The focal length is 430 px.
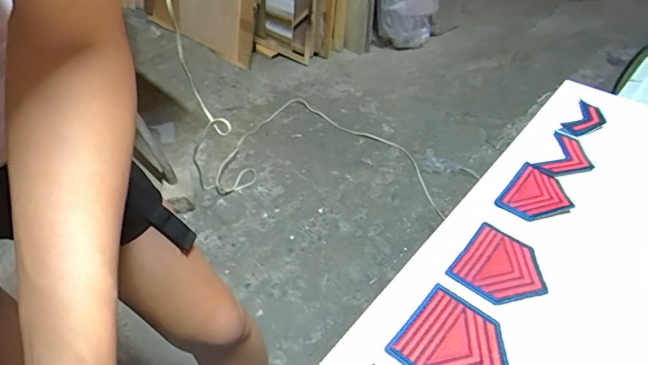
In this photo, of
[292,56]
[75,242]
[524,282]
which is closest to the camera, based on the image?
[75,242]

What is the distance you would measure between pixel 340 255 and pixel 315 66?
1.005m

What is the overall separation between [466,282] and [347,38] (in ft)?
5.955

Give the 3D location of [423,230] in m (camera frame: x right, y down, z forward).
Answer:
(0.290, 0.141, 1.250)

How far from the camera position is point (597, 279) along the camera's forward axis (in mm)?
431

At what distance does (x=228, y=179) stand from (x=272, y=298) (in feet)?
1.548

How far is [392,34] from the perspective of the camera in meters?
1.981

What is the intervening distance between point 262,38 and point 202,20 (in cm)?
30.6

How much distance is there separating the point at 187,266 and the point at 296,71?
1.545 meters

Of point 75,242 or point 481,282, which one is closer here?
point 75,242

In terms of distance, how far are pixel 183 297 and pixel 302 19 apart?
5.184 feet

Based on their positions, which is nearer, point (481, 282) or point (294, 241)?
point (481, 282)

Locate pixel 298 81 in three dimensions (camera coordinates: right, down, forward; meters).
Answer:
(-0.109, -0.439, 1.855)

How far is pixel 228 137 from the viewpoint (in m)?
1.591

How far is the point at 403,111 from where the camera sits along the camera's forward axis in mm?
1648

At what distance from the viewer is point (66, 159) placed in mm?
257

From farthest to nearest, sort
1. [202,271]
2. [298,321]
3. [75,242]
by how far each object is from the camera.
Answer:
[298,321] > [202,271] > [75,242]

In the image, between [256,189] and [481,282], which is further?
[256,189]

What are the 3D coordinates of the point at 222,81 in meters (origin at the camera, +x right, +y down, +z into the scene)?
(-0.442, -0.439, 1.853)

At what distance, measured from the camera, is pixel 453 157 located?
1511mm

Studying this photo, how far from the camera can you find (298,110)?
1687mm

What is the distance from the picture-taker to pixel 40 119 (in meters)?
0.265

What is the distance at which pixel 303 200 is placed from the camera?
1363 mm
